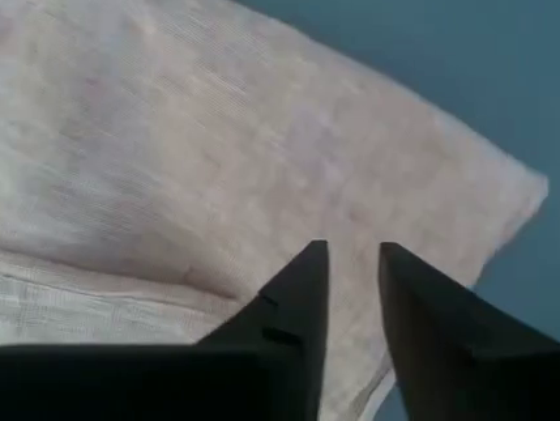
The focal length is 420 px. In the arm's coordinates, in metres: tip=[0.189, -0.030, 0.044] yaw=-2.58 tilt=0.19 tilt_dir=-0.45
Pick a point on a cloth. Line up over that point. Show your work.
Cloth: at (142, 140)
Spot straight below the gripper: (351, 207)
Gap right in the picture ≈ -0.082 m
Gap up in the picture ≈ 0.026 m
Picture right, in the arm's axes = (cos(yaw), sin(yaw)) = (cos(-2.58), sin(-2.58)) = (-0.846, -0.533)
Picture up, in the arm's axes = (-sin(yaw), cos(yaw)) = (0.533, -0.846)
Move = gap right · picture right + gap up · picture up = -0.082 · (-0.846, -0.533) + 0.026 · (0.533, -0.846) = (0.083, 0.022) m
New position = tip + move = (0.189, -0.030) + (0.083, 0.022) = (0.272, -0.008) m
Length of the move = √(0.083² + 0.022²) = 0.086 m
Lined up before the move (within 0.02 m)? 0.086 ≥ 0.02, so no
